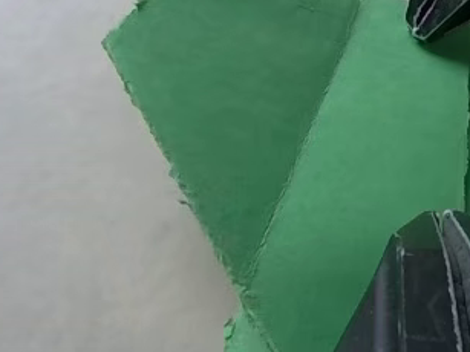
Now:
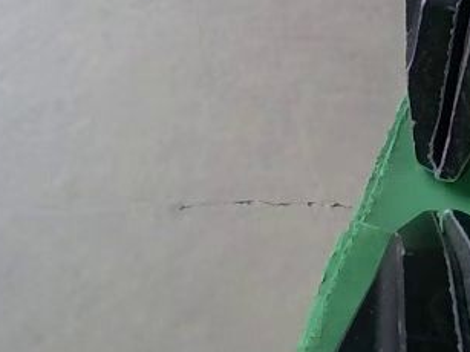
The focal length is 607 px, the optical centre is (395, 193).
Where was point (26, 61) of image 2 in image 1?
out of view
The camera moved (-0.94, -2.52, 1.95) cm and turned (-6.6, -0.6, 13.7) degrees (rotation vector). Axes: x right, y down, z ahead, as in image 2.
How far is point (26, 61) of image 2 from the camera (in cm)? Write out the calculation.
Same point in image 1: out of view, so can't triangulate
Depth by eye ~ 13.5 cm
